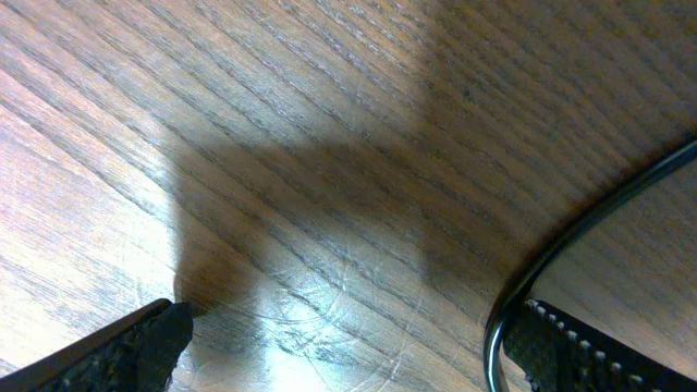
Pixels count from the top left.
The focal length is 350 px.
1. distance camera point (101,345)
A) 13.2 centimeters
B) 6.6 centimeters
B) 6.6 centimeters
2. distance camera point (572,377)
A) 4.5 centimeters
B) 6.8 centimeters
B) 6.8 centimeters
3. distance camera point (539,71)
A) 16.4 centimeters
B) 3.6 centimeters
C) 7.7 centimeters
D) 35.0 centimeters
C) 7.7 centimeters
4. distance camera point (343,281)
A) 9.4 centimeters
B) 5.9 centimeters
A) 9.4 centimeters
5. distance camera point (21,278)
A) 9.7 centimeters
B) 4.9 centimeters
A) 9.7 centimeters
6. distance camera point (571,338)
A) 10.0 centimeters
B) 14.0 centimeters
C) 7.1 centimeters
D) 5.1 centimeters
C) 7.1 centimeters
